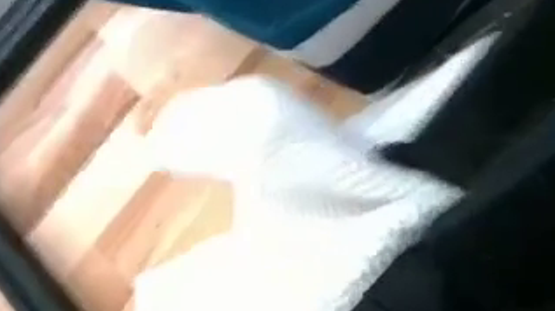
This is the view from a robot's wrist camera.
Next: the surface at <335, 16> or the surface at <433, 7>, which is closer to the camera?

The surface at <335, 16>.

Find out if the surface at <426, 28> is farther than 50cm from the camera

no

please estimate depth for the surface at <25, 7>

Somewhere near 43.0cm.

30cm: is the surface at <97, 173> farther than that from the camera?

yes

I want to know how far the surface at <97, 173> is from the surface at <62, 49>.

They're about 10.3cm apart.

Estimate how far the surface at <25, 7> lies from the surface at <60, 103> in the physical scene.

Looks like 7.8cm.

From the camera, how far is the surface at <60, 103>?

Roughly 41.0cm.

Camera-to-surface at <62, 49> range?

Close to 42.4cm.

